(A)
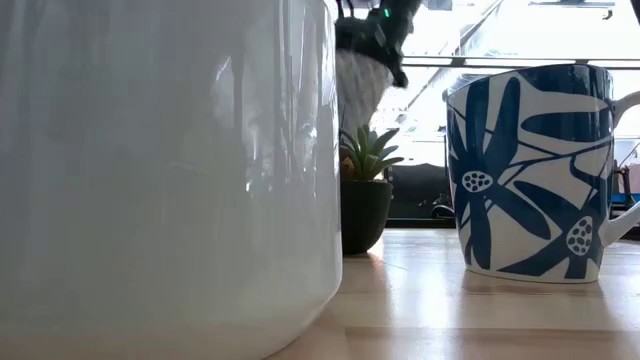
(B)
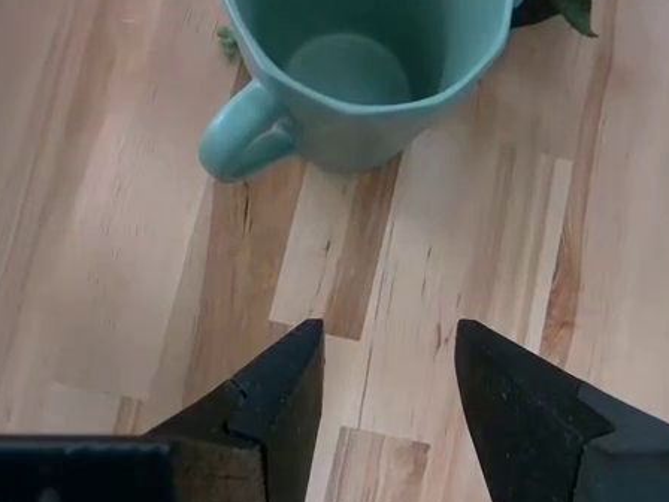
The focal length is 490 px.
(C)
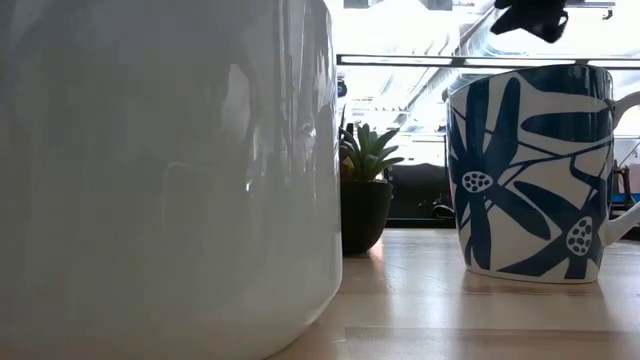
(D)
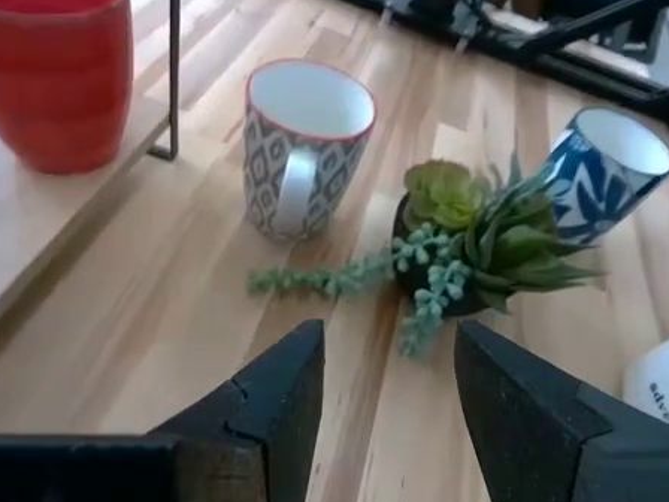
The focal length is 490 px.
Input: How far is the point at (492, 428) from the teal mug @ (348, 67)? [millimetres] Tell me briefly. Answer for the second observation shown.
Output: About 196 mm, straight-line.
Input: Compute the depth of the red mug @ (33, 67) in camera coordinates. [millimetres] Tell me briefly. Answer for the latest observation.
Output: About 231 mm from the camera.
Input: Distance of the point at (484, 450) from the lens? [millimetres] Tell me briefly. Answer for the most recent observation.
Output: Maybe 87 mm.
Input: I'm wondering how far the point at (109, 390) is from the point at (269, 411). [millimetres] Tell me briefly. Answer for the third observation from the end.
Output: Approximately 185 mm.
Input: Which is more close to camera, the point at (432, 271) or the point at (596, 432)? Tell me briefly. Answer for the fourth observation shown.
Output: It looks like the point at (596, 432) is nearer.
